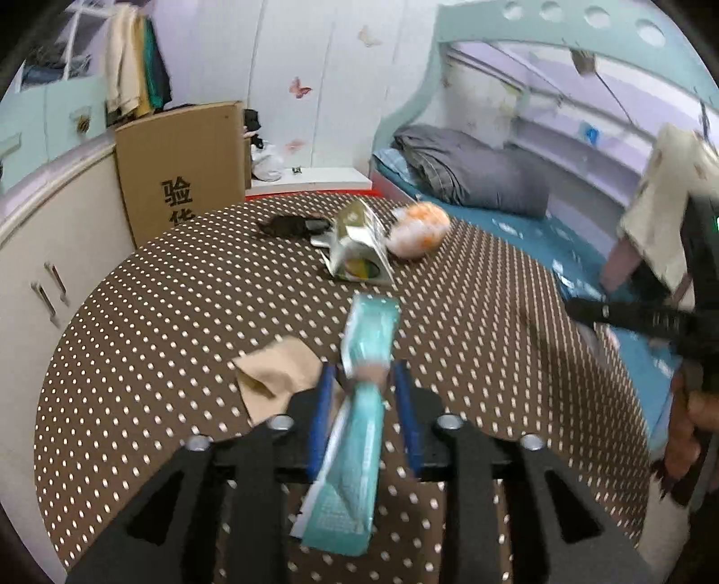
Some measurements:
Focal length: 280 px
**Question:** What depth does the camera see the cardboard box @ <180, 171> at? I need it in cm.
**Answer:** Somewhere near 68.3 cm.

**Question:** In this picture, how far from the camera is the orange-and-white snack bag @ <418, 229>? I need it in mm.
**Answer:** Around 237 mm.

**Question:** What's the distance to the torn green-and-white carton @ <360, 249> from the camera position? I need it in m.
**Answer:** Somewhere near 0.215 m.

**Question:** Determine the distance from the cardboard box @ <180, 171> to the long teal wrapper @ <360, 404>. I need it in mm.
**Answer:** About 941 mm.

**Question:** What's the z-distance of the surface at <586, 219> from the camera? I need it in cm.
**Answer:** The camera is 134.8 cm from the surface at <586, 219>.

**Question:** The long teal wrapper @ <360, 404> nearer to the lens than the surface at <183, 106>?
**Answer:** Yes

